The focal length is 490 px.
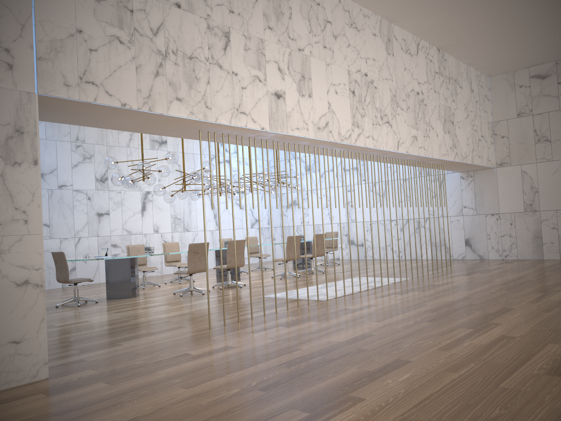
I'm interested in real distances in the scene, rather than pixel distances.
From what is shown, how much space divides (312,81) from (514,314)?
4.22 m

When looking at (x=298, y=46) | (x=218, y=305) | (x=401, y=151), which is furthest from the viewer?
(x=401, y=151)

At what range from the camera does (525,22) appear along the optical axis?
382 inches

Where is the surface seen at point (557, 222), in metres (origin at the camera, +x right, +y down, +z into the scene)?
(6.99, 0.30, 12.24)

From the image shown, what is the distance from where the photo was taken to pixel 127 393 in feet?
12.0

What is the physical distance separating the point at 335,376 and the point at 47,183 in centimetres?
1063

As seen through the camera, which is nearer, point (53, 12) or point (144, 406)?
point (144, 406)

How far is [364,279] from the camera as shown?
10263 millimetres

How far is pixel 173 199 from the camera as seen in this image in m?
11.3

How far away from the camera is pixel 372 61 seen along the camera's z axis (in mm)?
8702

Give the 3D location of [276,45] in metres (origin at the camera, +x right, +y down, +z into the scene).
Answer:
(-0.06, -2.29, 6.77)

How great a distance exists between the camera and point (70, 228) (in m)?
12.5

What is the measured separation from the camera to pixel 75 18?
182 inches

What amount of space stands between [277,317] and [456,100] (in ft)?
25.0

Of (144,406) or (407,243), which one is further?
(407,243)

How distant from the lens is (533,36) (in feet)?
34.3

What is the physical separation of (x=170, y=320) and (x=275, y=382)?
3331 millimetres

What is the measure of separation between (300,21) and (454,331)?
4840mm

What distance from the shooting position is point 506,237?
13.1 metres

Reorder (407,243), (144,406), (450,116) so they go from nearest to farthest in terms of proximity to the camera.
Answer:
1. (144,406)
2. (450,116)
3. (407,243)

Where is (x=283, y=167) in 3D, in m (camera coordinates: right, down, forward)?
(0.11, -1.63, 18.41)

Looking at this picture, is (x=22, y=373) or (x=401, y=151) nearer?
(x=22, y=373)

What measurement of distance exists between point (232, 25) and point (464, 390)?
16.2 ft
